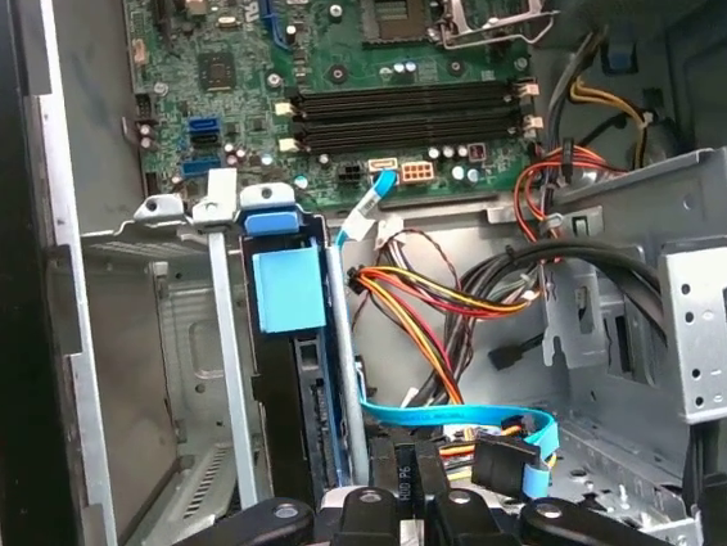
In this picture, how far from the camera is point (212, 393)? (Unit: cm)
approx. 31 cm

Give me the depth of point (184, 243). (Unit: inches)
approx. 9 in

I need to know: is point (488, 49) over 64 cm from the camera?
no

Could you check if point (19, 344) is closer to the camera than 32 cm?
yes

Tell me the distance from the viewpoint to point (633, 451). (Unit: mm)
approx. 256 mm

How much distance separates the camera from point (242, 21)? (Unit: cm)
approx. 30 cm

